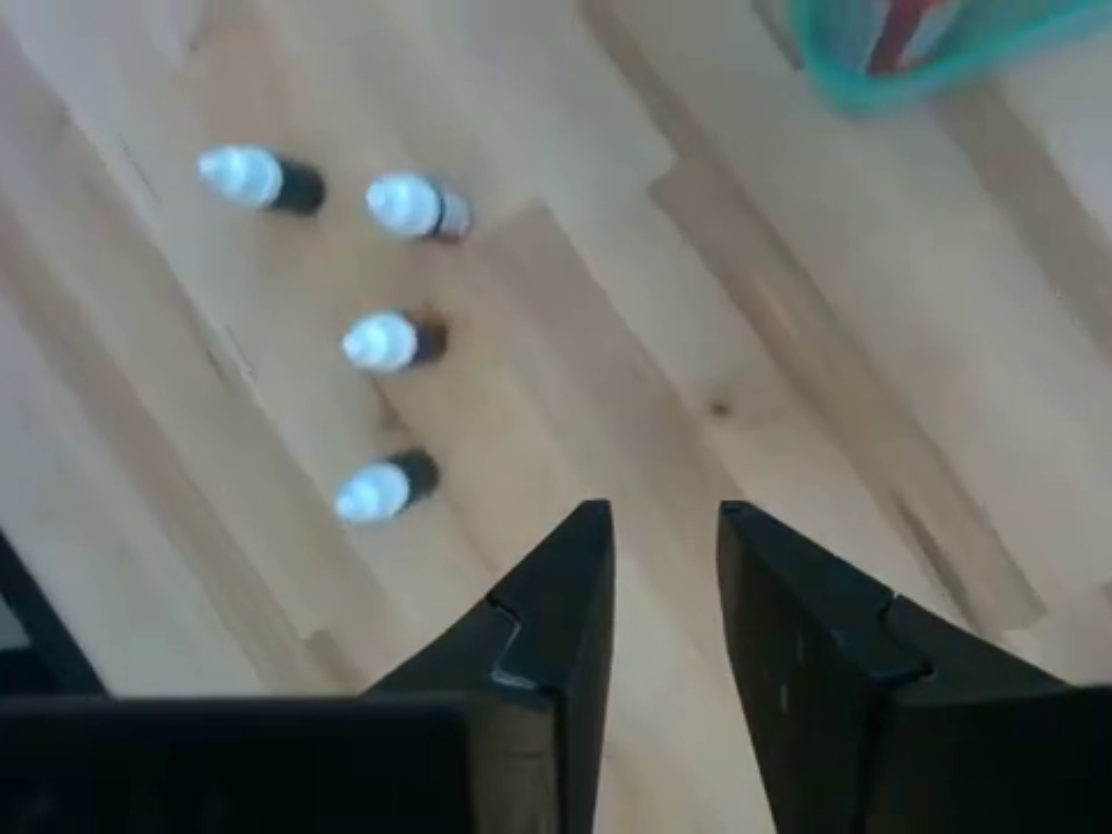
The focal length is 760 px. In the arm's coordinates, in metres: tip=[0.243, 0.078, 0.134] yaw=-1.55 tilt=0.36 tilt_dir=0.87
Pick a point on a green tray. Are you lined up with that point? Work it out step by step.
Green tray: pixel (1006, 35)
Spot straight below the gripper: (761, 417)
Error right in the picture ≈ 0.055 m
Error up in the picture ≈ 0.096 m
Picture right, in the arm's axes = (cos(yaw), sin(yaw)) = (cos(-1.55), sin(-1.55)) = (0.021, -1.000)
Picture up, in the arm's axes = (-sin(yaw), cos(yaw)) = (1.000, 0.021)
Move = error right × picture right + error up × picture up = 0.055 × (0.021, -1.000) + 0.096 × (1.000, 0.021) = (0.097, -0.053) m
Goal = tip + move = (0.243, 0.078) + (0.097, -0.053) = (0.340, 0.025) m
Distance to move = √(0.097² + (-0.053)²) = 0.111 m
Lined up (within 0.02 m)? 0.111 ≥ 0.02, so no
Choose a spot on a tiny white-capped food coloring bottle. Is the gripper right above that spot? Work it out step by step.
Tiny white-capped food coloring bottle: pixel (413, 207)
Spot straight below the gripper: (761, 417)
Error right in the picture ≈ -0.100 m
Error up in the picture ≈ 0.065 m
Picture right, in the arm's axes = (cos(yaw), sin(yaw)) = (cos(-1.55), sin(-1.55)) = (0.021, -1.000)
Picture up, in the arm's axes = (-sin(yaw), cos(yaw)) = (1.000, 0.021)
Move = error right × picture right + error up × picture up = -0.100 × (0.021, -1.000) + 0.065 × (1.000, 0.021) = (0.063, 0.101) m
Goal = tip + move = (0.243, 0.078) + (0.063, 0.101) = (0.306, 0.179) m
Distance to move = √(0.063² + 0.101²) = 0.119 m
Lined up (within 0.02 m)? 0.119 ≥ 0.02, so no
